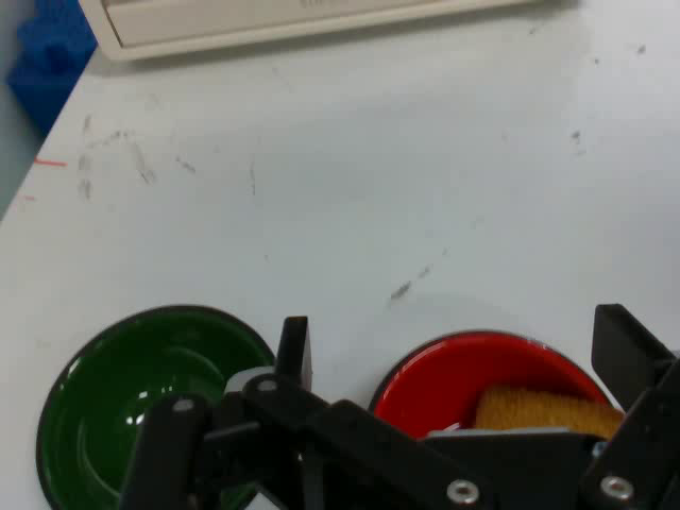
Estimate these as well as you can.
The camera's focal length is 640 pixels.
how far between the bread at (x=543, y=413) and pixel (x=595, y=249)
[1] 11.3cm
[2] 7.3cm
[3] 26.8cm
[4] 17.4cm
[4]
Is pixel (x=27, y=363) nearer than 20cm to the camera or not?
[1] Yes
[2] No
[2]
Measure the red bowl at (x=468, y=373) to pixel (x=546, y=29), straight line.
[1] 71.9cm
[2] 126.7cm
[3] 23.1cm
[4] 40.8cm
[4]
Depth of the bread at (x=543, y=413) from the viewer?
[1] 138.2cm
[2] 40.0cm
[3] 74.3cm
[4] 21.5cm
[2]
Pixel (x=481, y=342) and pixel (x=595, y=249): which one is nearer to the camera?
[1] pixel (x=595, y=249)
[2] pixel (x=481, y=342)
[2]
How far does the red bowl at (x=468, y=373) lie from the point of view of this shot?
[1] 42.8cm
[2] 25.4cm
[1]
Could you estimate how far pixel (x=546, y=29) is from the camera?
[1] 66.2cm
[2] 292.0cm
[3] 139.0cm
[1]
